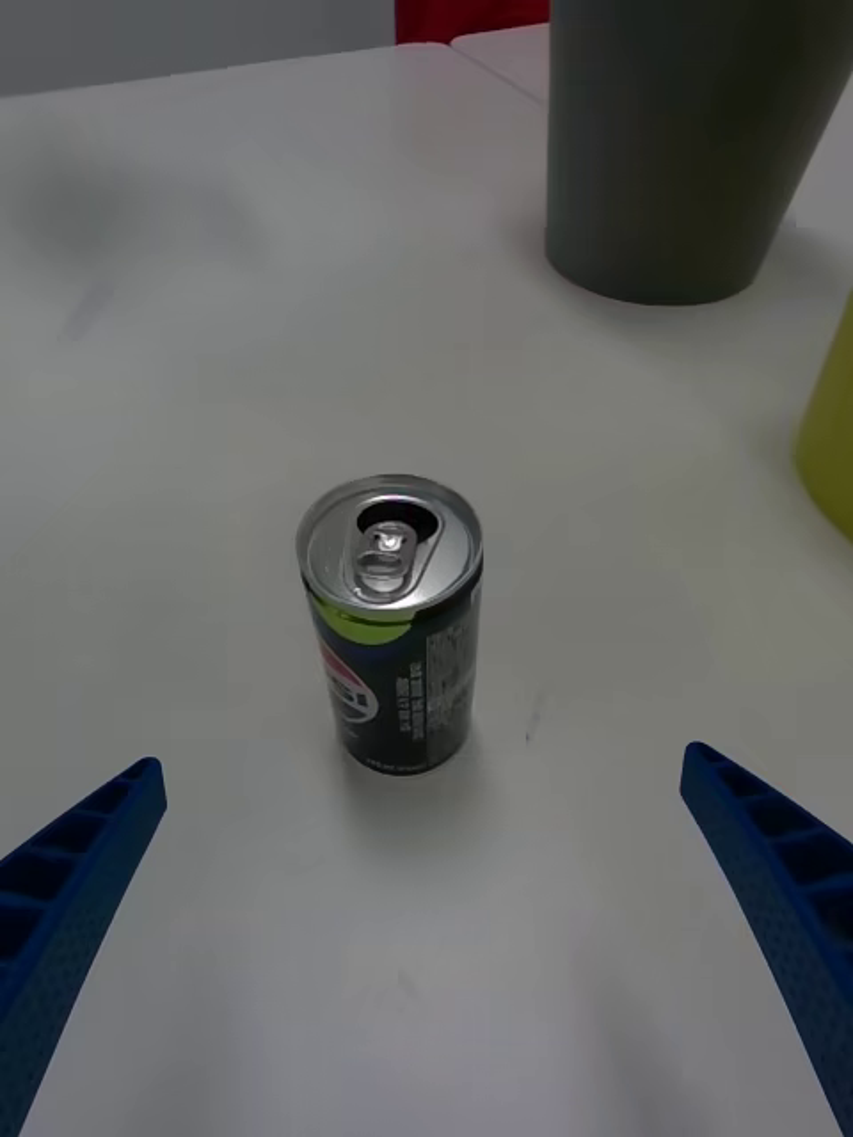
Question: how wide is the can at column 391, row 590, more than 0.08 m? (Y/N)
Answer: N

